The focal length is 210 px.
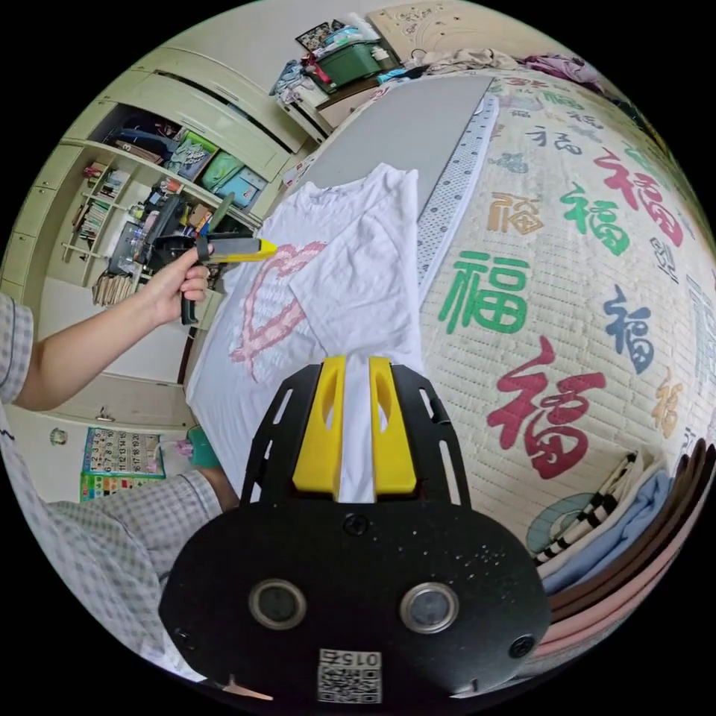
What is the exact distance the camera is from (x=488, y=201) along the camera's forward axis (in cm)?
25.2

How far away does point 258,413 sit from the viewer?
16.55 inches

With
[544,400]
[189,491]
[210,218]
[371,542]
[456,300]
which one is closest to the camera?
[371,542]

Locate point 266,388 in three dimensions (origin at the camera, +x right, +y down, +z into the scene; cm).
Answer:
(-19.6, 5.0, 41.6)

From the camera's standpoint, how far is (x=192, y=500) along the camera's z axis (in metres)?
0.415

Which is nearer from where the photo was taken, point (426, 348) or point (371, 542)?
point (371, 542)

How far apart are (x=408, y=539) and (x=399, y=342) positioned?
0.274m

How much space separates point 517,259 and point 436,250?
0.404ft

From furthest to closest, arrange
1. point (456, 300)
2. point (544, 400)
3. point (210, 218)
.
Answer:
point (210, 218) > point (456, 300) > point (544, 400)

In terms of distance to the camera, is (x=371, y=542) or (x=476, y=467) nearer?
(x=371, y=542)

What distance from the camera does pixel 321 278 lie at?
38.9 cm

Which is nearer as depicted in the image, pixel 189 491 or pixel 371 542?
pixel 371 542

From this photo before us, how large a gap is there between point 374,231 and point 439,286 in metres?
0.169

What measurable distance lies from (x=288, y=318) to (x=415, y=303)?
10.27 inches

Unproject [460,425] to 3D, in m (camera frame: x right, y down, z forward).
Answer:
(0.127, 0.076, 0.241)

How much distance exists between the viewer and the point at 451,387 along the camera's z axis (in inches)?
10.12

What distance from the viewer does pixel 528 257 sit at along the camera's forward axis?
0.214m

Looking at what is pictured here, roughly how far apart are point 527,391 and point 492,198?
319mm

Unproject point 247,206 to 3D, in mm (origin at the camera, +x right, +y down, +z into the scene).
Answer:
(-1413, -1990, 1998)

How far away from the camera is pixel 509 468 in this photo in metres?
0.197

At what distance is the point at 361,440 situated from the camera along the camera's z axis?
304mm

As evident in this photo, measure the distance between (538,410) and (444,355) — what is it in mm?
141

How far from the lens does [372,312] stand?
12.73 inches
